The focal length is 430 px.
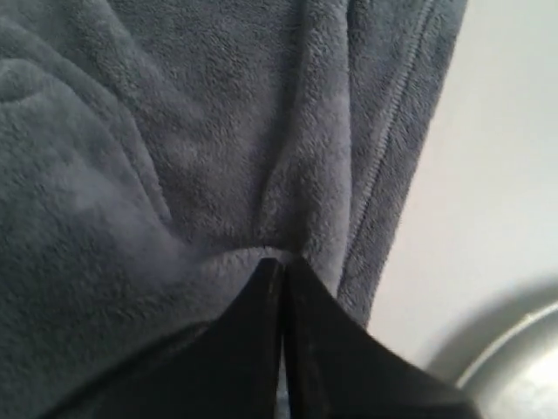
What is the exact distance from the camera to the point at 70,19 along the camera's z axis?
0.246 m

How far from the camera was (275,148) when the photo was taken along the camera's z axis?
23.4cm

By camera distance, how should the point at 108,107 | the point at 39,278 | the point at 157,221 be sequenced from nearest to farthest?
the point at 39,278
the point at 157,221
the point at 108,107

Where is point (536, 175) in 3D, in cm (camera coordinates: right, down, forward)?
(13.5, -0.9, 22.6)

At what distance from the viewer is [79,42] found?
0.244 m

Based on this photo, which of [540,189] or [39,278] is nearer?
[39,278]

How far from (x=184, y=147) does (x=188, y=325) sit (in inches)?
3.99

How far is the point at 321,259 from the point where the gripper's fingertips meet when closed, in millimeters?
78

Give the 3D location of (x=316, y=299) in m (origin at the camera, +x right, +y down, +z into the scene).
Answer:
(0.008, 0.023, 0.091)

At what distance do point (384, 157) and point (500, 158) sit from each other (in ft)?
0.207

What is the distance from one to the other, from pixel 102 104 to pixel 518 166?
0.725ft

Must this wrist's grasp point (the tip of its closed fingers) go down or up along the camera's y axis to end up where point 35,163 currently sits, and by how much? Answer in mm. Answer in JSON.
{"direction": "up", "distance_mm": 44}

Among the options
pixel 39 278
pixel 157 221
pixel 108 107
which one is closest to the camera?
pixel 39 278

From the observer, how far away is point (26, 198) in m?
0.159

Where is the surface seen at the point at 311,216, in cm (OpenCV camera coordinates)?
(1.6, 1.2, 20.2)

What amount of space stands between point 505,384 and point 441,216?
0.277 feet

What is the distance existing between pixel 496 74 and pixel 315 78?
0.101 m

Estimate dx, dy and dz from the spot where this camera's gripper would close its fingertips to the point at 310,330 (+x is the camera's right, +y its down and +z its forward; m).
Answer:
(0.004, -0.009, -0.041)

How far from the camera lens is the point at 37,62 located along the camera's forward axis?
0.750ft

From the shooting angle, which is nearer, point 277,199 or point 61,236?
point 61,236

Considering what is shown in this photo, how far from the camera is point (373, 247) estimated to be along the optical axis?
220 mm

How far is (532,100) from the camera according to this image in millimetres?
232

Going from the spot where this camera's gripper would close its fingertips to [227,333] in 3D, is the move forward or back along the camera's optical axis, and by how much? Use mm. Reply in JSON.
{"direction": "back", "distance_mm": 43}

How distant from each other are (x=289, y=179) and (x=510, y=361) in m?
0.136

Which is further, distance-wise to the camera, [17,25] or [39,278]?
[17,25]

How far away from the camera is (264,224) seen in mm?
225

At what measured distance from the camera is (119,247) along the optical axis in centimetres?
16.4
